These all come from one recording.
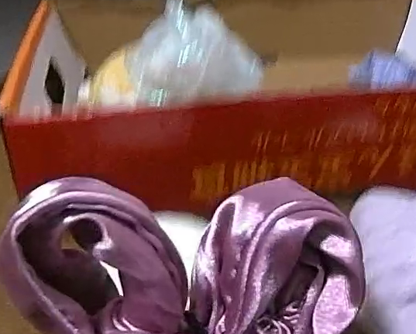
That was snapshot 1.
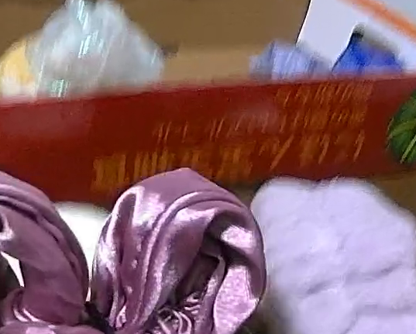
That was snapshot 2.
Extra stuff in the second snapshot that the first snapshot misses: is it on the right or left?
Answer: right
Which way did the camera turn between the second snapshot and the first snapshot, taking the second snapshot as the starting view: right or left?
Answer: left
